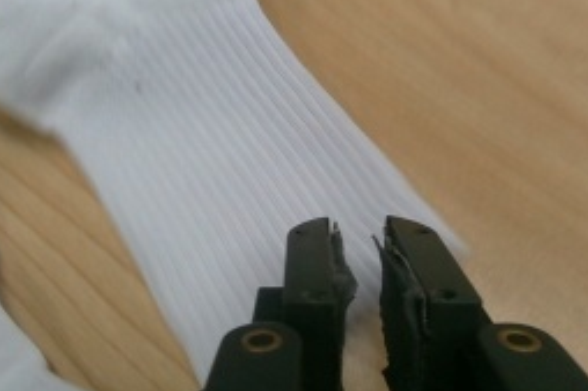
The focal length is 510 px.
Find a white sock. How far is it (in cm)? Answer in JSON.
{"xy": [126, 47], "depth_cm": 15.5}
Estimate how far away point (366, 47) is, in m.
0.16
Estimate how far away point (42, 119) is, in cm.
15.9
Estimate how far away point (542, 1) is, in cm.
16.4
